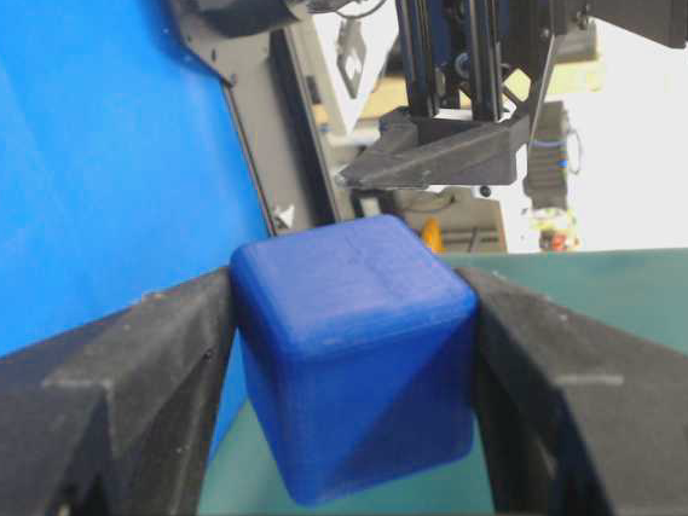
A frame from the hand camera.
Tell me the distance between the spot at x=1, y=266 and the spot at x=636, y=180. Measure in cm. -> ~297.7 centimetres
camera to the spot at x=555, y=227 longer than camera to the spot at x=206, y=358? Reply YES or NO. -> YES
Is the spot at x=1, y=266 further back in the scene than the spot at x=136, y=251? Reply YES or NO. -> NO
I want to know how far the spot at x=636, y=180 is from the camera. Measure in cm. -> ~309.7 centimetres
